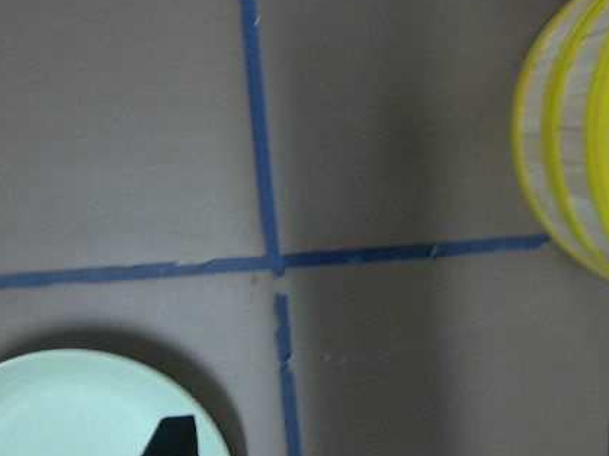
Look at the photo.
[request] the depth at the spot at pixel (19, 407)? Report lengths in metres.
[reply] 0.461 metres or so.
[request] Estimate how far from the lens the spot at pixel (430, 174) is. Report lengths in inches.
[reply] About 17.3 inches.
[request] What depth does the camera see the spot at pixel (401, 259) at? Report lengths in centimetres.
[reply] 44.9 centimetres or so.
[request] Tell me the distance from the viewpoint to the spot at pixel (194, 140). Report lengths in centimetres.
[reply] About 43.6 centimetres.
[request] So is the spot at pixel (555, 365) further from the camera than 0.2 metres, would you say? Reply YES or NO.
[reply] YES
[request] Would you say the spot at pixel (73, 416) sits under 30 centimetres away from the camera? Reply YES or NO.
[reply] NO
